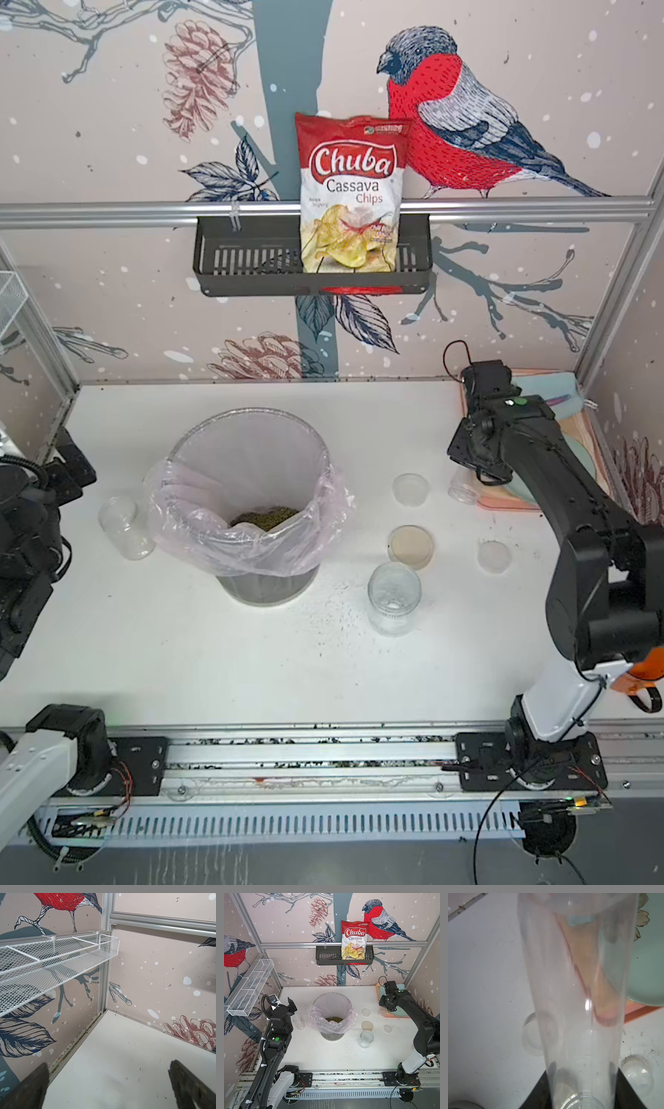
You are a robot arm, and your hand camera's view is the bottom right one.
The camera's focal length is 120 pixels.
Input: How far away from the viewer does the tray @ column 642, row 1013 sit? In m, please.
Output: ~0.190 m
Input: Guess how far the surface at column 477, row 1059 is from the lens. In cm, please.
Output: ~31.0 cm
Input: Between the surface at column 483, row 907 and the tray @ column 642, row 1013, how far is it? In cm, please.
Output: ~38.8 cm
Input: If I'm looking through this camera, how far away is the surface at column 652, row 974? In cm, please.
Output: ~17.7 cm
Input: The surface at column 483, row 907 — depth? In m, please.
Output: ~0.301 m
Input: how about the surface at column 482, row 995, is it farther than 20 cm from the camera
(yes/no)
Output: yes
